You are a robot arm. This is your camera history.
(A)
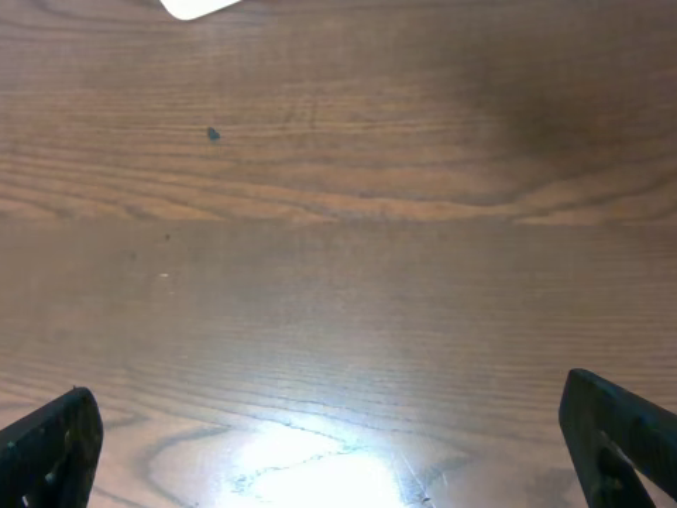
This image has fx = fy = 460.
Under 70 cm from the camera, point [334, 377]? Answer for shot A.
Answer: Yes
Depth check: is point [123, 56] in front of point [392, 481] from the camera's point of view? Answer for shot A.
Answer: No
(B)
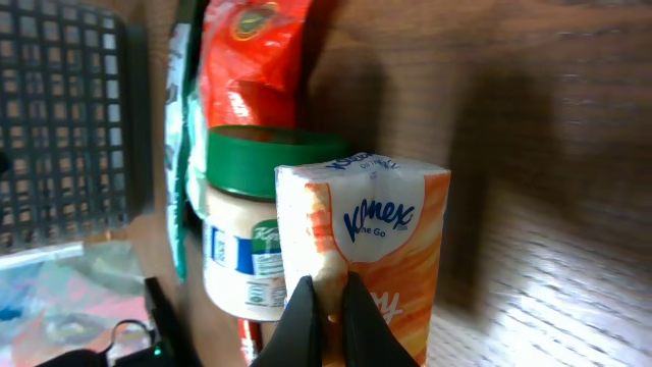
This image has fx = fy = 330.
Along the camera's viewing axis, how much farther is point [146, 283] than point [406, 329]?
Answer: 47.9 cm
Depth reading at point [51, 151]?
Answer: 46.0 cm
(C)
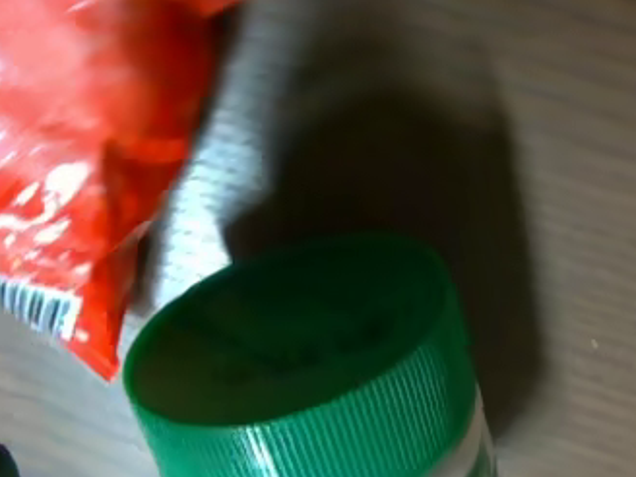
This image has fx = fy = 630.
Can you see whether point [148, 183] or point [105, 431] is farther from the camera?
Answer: Point [105, 431]
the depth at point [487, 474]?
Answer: 11.9 cm
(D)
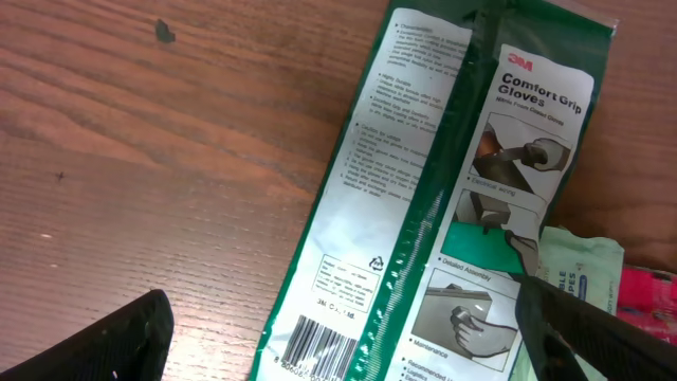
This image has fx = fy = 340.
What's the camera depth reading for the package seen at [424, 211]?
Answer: 19.4 cm
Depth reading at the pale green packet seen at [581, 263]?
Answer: 19.4 cm
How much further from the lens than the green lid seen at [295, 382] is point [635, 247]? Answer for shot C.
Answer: 4.0 cm
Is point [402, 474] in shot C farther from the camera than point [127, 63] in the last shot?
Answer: No
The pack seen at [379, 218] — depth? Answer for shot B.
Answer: 9.7 cm
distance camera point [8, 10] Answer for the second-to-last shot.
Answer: 9.8 cm
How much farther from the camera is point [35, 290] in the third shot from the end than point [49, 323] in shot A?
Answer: 38.6 cm
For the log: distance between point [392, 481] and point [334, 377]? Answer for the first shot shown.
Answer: 9.1 cm
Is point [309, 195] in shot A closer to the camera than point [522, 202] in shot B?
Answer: No
